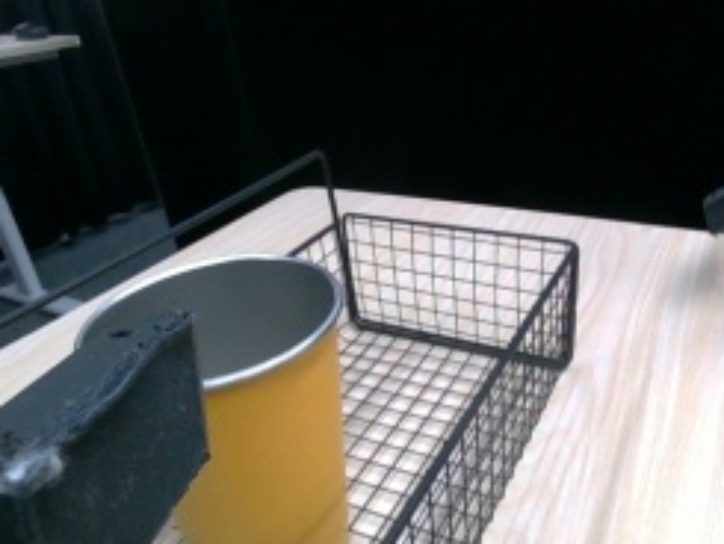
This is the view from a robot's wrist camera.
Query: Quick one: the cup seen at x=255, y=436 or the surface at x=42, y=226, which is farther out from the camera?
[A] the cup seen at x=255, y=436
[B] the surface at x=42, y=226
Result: B
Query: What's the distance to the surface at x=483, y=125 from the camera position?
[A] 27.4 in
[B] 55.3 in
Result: B
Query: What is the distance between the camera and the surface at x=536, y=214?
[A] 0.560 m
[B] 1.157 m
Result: A
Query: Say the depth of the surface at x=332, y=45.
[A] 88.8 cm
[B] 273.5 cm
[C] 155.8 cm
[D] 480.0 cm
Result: C
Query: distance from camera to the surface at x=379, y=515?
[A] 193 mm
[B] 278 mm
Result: B
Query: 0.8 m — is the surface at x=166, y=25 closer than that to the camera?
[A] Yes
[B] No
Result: B
